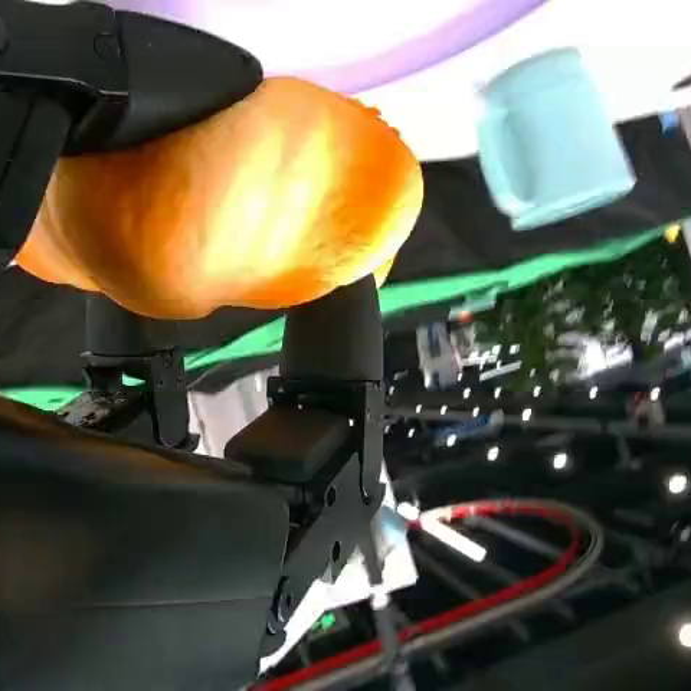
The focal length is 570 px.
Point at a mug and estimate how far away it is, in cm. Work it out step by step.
Pixel: (553, 157)
Edge pixels: (482, 166), (606, 115)
Apparent span = √((606 − 482)² + (166 − 115)²) = 134 px
True span ≈ 8.1 cm
Distance from the camera = focal length × true span ÷ apparent span = 570 × 8.1 ÷ 134 = 34.5 cm
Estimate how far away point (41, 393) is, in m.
0.743
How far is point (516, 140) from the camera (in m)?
0.353
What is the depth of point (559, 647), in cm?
304.6
